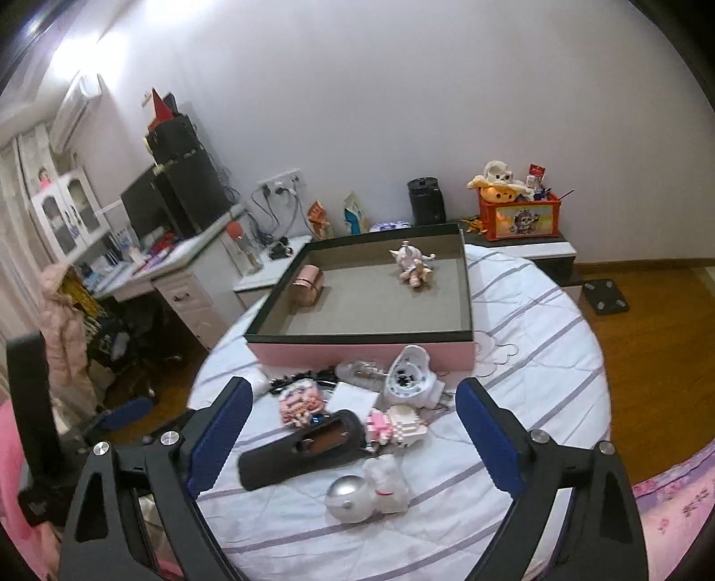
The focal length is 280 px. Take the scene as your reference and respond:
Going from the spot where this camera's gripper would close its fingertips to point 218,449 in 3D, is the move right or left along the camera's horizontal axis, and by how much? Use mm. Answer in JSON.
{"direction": "left", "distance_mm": 44}

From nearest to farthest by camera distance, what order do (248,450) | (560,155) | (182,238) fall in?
(248,450)
(560,155)
(182,238)

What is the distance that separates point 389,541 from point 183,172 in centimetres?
136.6

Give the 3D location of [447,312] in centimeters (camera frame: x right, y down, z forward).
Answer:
(12.3, 0.8, 34.1)

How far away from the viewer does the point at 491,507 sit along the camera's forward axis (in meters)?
0.16

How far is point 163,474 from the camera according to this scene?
49 millimetres

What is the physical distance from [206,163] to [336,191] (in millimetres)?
672

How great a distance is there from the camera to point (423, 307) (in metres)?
0.36

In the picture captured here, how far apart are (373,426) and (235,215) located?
1.32 m

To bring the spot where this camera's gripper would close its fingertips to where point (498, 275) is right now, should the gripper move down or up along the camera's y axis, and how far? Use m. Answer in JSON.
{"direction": "up", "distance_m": 0.080}

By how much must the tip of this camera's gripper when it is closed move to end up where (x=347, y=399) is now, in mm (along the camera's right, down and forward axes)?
(-6, 60, 143)

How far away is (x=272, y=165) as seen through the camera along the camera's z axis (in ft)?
3.82

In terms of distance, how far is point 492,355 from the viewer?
27.3 centimetres

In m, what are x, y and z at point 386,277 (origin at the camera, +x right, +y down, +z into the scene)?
(0.054, -0.045, 0.437)

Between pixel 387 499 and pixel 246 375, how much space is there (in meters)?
0.26

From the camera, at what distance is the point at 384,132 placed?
0.98 meters

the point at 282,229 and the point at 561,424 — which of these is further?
the point at 282,229

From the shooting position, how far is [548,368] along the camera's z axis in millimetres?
233

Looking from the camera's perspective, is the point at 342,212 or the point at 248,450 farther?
the point at 342,212

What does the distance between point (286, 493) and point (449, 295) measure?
1.037ft

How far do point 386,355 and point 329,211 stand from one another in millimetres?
1132

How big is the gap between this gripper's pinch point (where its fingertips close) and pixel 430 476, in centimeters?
14.9

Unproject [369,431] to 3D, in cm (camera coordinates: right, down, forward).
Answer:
(1.5, 11.1, 22.5)

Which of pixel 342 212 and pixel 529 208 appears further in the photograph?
pixel 342 212

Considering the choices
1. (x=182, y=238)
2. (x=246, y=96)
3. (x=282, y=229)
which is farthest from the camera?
(x=282, y=229)

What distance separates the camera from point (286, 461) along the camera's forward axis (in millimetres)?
233

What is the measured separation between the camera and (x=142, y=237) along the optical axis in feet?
4.50
